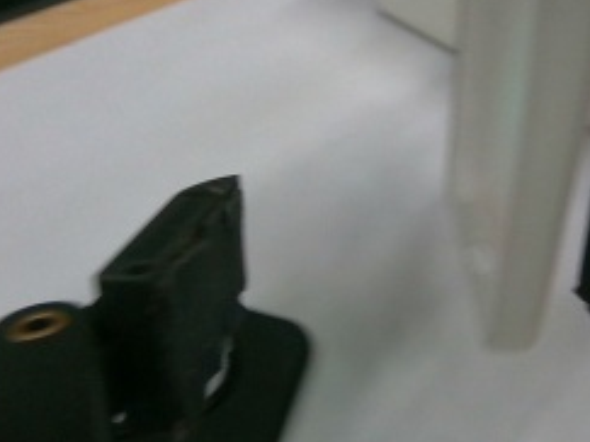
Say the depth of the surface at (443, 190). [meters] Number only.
0.275
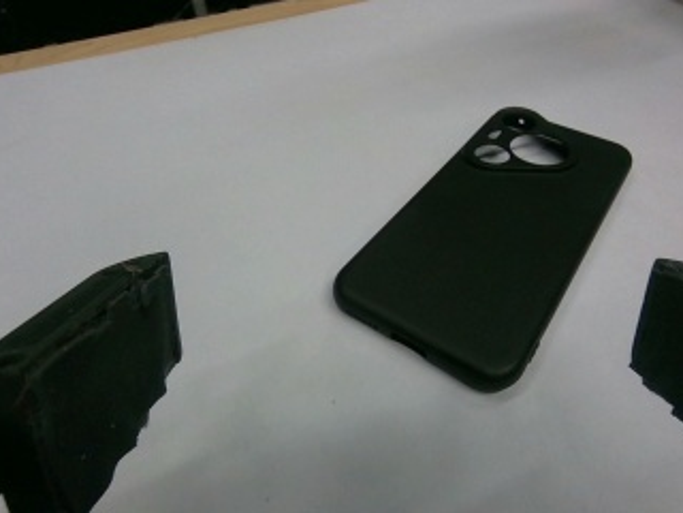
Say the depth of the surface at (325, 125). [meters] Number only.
0.278
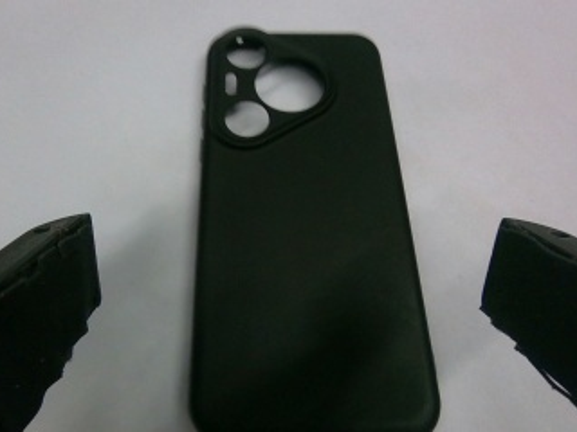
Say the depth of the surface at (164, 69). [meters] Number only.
0.175
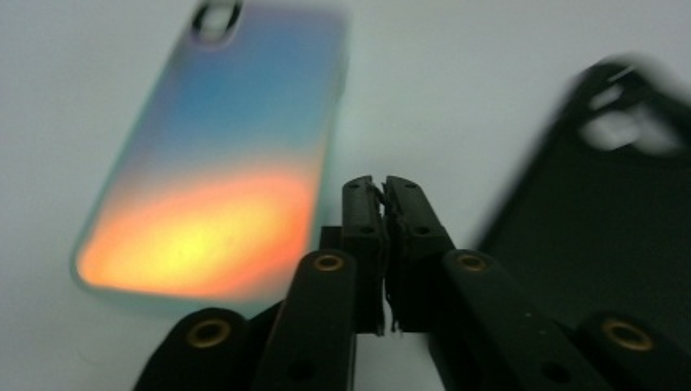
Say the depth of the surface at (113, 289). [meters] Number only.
0.114
